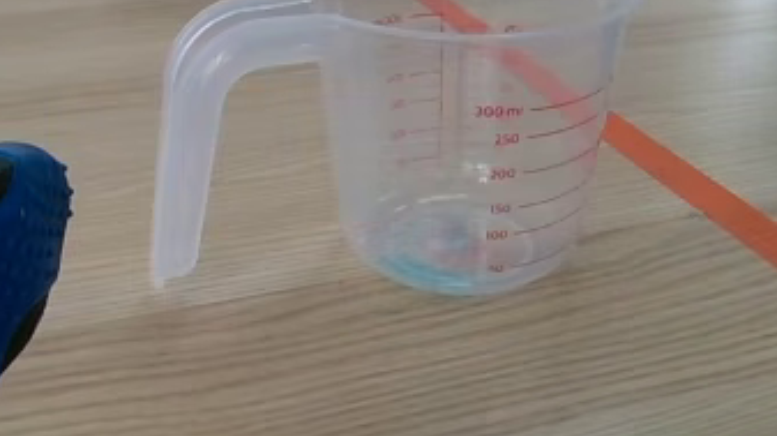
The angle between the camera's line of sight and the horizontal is 30°.
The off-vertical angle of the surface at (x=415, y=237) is 13°.
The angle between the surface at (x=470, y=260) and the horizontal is 79°.
